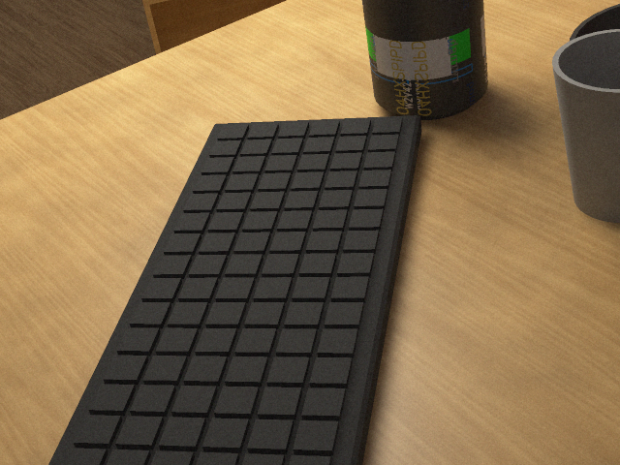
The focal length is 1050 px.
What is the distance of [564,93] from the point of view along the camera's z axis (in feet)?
1.667

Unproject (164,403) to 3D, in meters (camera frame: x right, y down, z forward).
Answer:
(-0.063, 0.074, 0.453)

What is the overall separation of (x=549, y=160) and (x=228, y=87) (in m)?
0.242

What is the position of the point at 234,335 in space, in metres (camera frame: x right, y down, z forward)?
(-0.035, 0.047, 0.484)

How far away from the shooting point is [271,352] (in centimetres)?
47.4

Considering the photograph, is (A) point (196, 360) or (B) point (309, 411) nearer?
(B) point (309, 411)

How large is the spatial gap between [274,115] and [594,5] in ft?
0.819

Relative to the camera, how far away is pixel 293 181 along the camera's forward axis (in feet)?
1.915

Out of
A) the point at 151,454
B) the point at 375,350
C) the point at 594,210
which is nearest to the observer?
the point at 151,454

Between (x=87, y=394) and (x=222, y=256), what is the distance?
10.5cm

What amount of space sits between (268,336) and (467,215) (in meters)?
0.144

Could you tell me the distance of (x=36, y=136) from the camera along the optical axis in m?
0.712

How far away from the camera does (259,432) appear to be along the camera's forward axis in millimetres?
430

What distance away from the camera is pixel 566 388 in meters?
0.448

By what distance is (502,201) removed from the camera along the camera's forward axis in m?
0.568

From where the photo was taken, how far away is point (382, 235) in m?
0.535

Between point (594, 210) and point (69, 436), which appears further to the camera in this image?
point (594, 210)

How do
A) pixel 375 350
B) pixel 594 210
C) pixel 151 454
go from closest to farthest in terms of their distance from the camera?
pixel 151 454 < pixel 375 350 < pixel 594 210

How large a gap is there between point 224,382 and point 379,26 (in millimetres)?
259

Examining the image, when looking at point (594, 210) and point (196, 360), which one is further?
point (594, 210)

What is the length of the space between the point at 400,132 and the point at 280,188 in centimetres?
8.5

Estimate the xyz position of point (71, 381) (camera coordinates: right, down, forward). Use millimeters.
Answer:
(-113, 71, 500)

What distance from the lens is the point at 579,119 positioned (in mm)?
508
